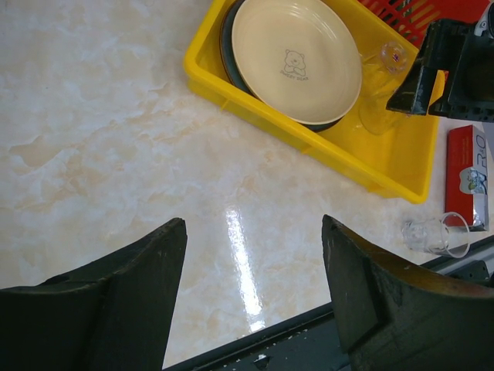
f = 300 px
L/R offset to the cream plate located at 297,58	right by 6.2 cm
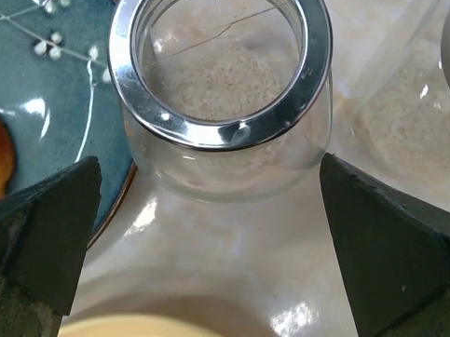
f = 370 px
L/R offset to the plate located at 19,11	left by 11.8 cm
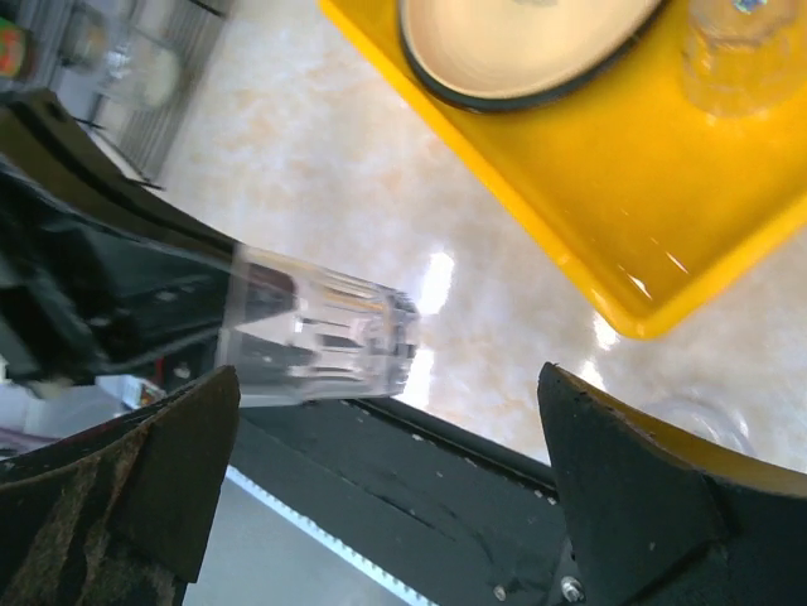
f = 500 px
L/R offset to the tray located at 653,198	right by 16.2 cm
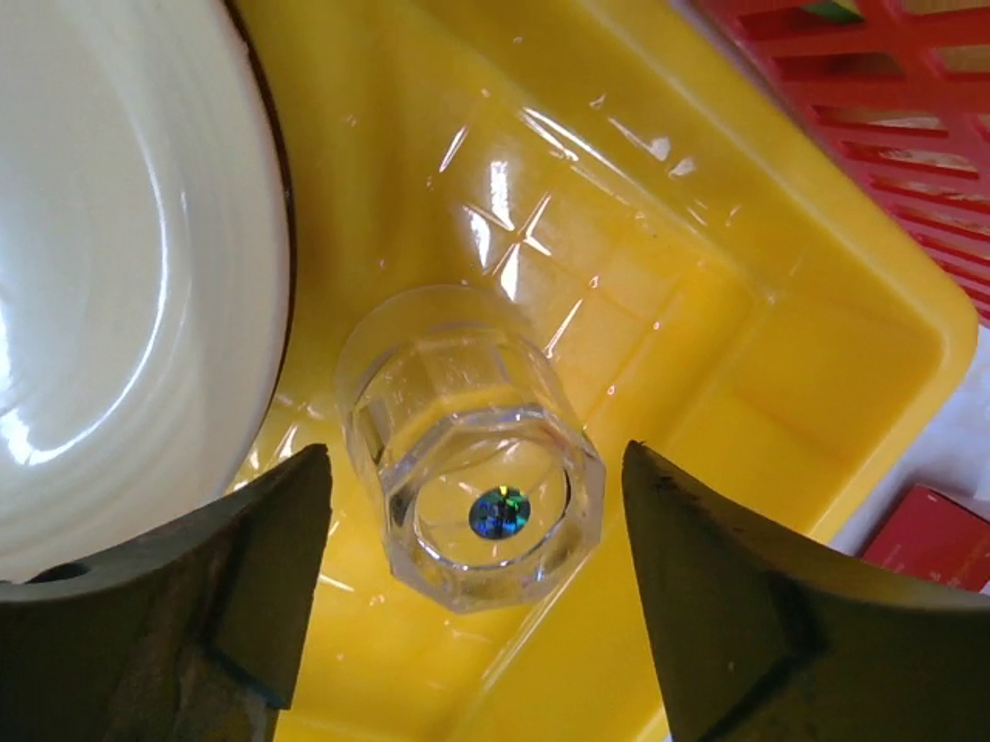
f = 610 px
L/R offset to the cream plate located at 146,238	left by 7.2 cm
